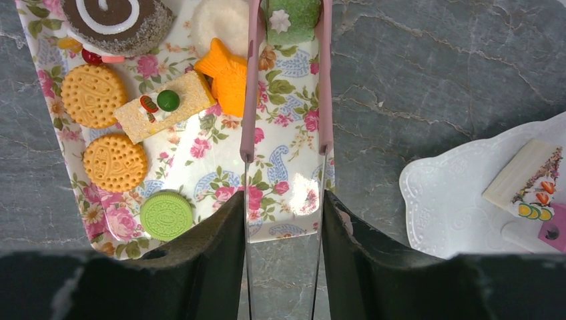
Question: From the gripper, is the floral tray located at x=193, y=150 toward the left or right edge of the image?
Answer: Left

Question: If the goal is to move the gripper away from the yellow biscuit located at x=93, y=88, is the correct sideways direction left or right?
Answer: Right

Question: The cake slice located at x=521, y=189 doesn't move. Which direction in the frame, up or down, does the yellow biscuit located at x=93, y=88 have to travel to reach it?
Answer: Down

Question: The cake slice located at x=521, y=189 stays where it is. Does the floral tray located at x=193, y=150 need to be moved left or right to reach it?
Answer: Right

